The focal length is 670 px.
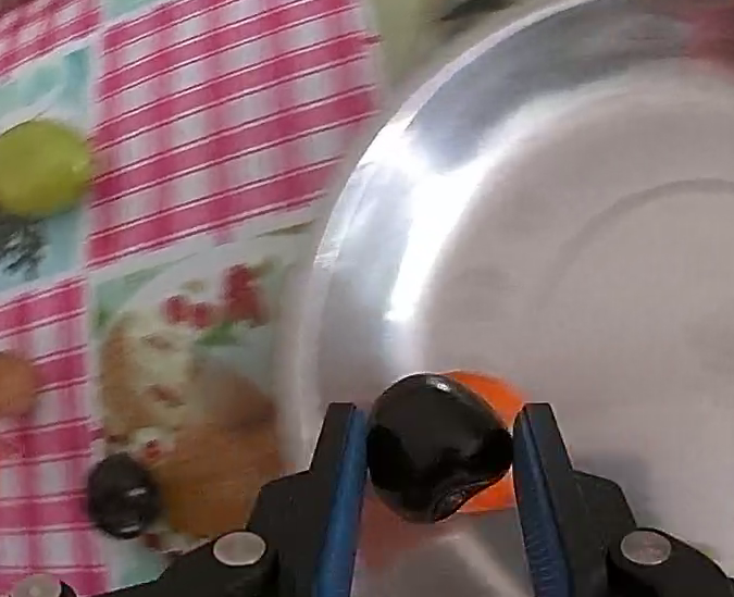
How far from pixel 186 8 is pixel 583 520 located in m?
0.271

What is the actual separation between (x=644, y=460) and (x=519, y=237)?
0.254 feet

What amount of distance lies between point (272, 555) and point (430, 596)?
0.097 m

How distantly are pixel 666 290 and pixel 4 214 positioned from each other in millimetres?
271

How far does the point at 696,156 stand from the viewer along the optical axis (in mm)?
191

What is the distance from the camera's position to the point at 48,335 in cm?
24.2

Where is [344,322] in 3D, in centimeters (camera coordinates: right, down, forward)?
(-0.6, 0.7, 18.4)

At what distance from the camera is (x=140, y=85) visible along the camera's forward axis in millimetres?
267

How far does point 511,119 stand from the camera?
0.662ft

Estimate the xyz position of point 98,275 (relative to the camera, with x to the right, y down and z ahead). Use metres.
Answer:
(-0.104, -0.007, 0.242)

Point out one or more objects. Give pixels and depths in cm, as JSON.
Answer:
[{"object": "loose plum", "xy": [124, 494], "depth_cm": 19.1}, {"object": "dark plum", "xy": [436, 446], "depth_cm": 12.1}]

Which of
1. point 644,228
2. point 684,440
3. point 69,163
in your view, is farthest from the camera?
point 69,163

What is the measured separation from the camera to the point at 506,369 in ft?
0.626

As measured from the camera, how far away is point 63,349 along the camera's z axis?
238 mm

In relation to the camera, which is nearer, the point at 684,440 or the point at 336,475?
the point at 336,475

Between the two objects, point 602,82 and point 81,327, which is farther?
point 81,327

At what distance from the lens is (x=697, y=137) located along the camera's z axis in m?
0.192

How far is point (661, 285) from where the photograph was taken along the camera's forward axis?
0.607ft
